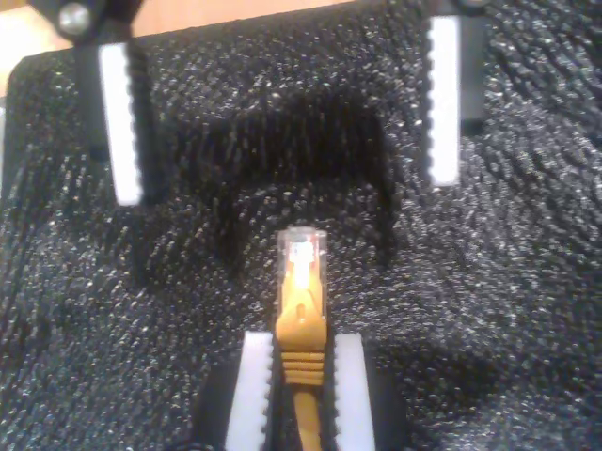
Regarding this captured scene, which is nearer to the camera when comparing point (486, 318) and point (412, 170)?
point (486, 318)

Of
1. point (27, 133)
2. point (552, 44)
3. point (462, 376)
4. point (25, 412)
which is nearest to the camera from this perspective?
point (462, 376)

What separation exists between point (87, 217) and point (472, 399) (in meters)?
0.281

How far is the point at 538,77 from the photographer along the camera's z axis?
39.3cm

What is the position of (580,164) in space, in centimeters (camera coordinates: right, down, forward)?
(17.4, -3.8, 36.9)

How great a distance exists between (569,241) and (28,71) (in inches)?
16.42

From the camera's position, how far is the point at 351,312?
0.358m

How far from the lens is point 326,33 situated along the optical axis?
16.89 inches

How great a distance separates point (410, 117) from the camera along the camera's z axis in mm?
396

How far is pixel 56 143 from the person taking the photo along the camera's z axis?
429mm

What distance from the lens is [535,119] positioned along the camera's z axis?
0.383 meters

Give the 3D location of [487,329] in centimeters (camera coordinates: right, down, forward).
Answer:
(10.7, 6.3, 34.3)

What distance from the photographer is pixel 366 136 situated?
396mm

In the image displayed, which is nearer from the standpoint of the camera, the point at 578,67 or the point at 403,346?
the point at 403,346

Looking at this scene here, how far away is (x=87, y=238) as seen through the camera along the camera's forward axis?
40.0 centimetres

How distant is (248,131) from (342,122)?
0.067 meters

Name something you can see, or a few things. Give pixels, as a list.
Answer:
- clear plug (303, 248)

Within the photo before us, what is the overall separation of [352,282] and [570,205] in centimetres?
14.5
